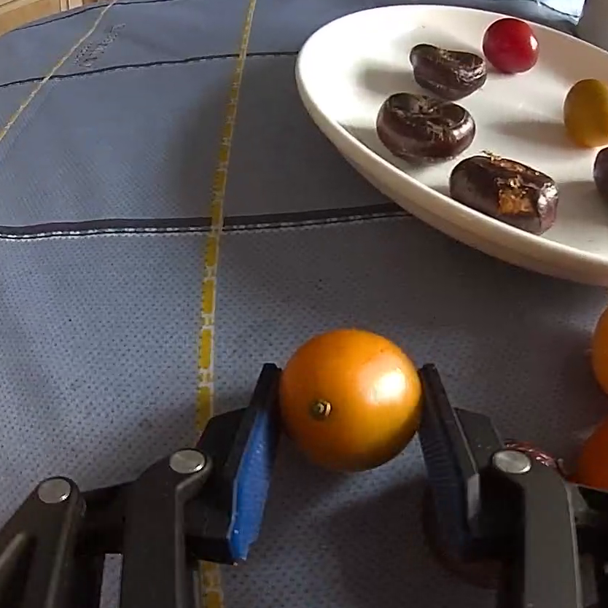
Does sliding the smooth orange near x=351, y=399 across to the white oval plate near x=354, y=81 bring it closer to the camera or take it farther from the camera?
farther
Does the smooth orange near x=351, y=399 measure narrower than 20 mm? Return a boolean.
false
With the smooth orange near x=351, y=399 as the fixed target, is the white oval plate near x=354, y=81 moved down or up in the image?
down
